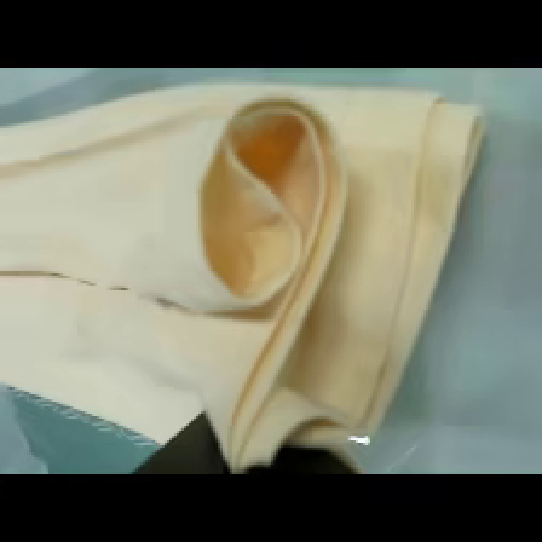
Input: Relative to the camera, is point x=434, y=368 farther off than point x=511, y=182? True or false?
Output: True
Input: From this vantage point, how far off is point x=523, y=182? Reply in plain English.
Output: Point x=523, y=182 sits about 134 mm away.
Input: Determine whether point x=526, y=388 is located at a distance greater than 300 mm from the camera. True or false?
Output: False
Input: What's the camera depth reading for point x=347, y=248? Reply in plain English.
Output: Depth: 153 mm.
